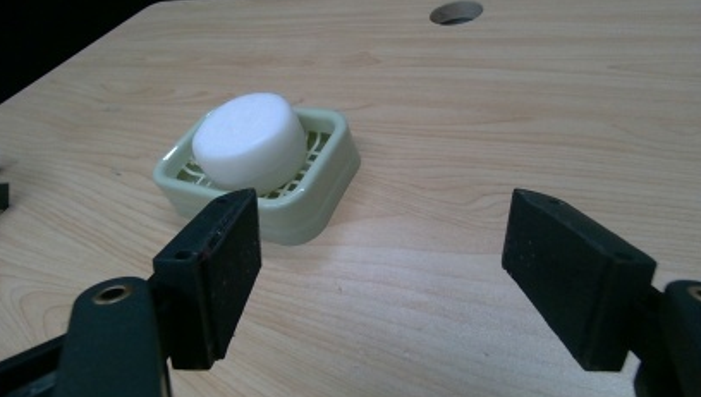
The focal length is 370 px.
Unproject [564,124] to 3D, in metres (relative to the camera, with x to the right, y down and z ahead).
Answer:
(0.132, -0.046, 0.229)

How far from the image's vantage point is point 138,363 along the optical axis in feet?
0.17

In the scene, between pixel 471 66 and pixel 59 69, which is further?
pixel 59 69

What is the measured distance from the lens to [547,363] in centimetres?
14.8

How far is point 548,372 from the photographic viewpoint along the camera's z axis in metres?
0.15

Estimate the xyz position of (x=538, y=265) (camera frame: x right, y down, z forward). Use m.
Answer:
(0.045, 0.016, 0.088)

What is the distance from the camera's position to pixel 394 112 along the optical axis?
10.91 inches

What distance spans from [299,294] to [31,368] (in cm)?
14.0

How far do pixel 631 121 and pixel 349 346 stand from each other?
0.680 feet

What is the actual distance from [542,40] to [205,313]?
12.71 inches

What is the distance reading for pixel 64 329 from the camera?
0.710 feet

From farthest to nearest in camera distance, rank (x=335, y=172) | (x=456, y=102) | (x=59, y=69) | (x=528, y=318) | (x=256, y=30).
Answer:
(x=59, y=69), (x=256, y=30), (x=456, y=102), (x=335, y=172), (x=528, y=318)

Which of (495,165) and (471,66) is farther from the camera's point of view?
(471,66)

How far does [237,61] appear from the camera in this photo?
15.90 inches

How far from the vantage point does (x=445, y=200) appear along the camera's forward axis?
0.698 feet

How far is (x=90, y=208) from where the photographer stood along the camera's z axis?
29.0 centimetres

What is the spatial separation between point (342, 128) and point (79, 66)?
0.50 metres

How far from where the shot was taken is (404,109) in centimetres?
27.6

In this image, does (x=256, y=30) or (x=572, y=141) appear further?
(x=256, y=30)

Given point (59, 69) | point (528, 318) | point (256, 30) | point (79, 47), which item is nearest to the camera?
point (528, 318)

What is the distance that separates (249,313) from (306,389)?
0.05 metres

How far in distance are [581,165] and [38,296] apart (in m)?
0.34

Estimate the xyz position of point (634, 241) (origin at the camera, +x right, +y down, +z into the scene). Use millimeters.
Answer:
(132, 20, 171)
